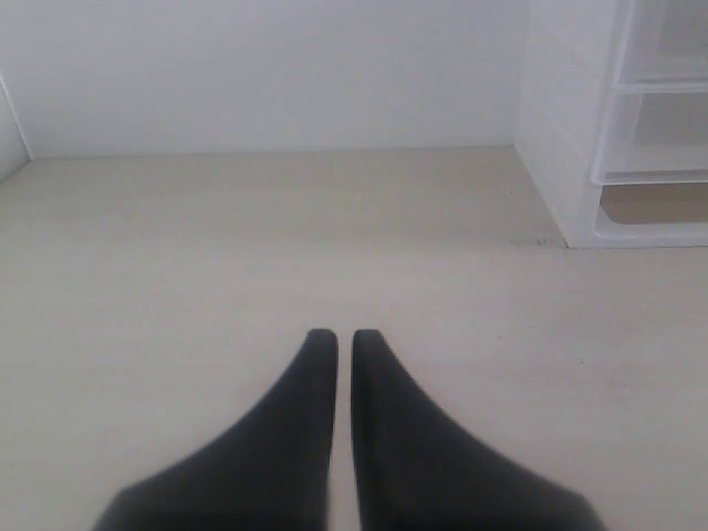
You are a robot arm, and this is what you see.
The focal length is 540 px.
Depth estimate for pixel (83, 269), please. Answer in cm. Tell me briefly.

Roughly 42.4 centimeters.

Is pixel (104, 431) more in the foreground than pixel (99, 241)? (Y/N)

Y

Which one is more in the foreground, pixel (278, 457) or pixel (430, 194)? Tell me briefly.

It looks like pixel (278, 457) is nearer.

